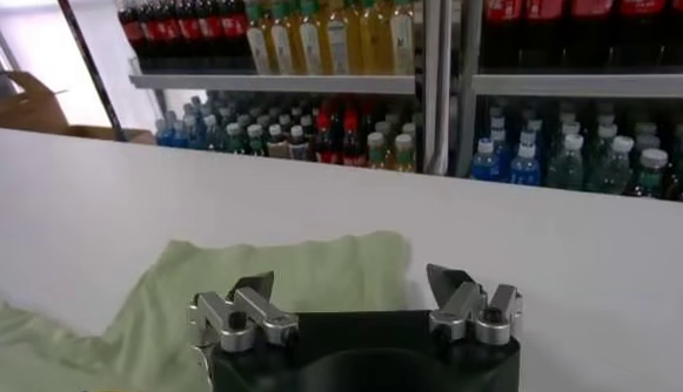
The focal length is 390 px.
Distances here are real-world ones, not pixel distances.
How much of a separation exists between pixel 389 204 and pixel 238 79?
782 millimetres

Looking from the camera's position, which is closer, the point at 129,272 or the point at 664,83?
the point at 129,272

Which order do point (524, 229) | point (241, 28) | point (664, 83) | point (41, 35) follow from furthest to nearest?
point (41, 35)
point (241, 28)
point (664, 83)
point (524, 229)

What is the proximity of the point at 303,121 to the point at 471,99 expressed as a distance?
0.456 meters

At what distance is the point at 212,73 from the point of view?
1.002 m

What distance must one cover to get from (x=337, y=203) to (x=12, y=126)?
2561mm

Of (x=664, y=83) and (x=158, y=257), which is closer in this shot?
(x=158, y=257)

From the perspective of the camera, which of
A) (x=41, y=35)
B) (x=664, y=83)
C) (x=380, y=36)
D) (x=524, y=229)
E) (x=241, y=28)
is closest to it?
(x=524, y=229)

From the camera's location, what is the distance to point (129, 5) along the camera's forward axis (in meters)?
1.016

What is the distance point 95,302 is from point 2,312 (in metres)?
0.056

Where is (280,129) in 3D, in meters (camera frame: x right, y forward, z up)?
(-0.165, 1.035, 0.179)

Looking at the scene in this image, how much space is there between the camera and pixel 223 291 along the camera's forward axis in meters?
0.237

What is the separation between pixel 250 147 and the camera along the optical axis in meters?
1.106

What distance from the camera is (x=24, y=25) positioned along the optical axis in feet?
6.992

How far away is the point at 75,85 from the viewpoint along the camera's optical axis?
223.8 centimetres

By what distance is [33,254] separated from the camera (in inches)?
11.68

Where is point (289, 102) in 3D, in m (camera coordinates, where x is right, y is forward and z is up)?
(-0.160, 1.188, 0.289)

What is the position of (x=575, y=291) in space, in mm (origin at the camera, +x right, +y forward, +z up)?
(128, 209, -52)

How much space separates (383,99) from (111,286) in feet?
2.874

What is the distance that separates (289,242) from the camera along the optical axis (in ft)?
0.893

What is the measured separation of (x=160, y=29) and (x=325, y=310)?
3.454ft

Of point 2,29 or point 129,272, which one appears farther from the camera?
point 2,29

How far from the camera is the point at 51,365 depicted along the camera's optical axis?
0.204 metres
